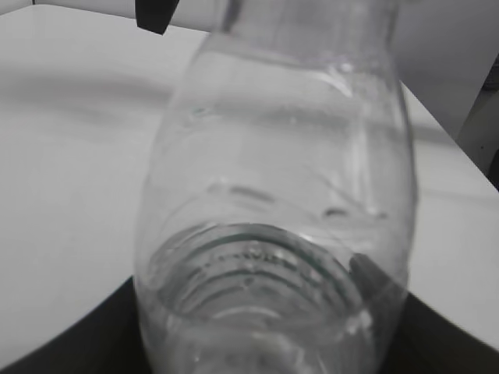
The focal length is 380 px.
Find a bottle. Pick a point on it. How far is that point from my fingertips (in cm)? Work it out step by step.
Where the fingertips would meet: pixel (258, 287), depth ~ 12.0 cm
Bottle: pixel (276, 218), depth ~ 24.8 cm
Ahead = object depth - fingertip depth = 24.8 - 12.0 = 12.8 cm
Right of the fingertips ~ 1.5 cm
Down from the fingertips ~ -0.7 cm
Total distance = sqrt(ahead**2 + right**2 + down**2) = sqrt(12.8**2 + 1.5**2 + (-0.7)**2) = 12.9 cm
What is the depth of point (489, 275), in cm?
23.9
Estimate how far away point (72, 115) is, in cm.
32.8
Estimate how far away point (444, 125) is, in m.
0.697
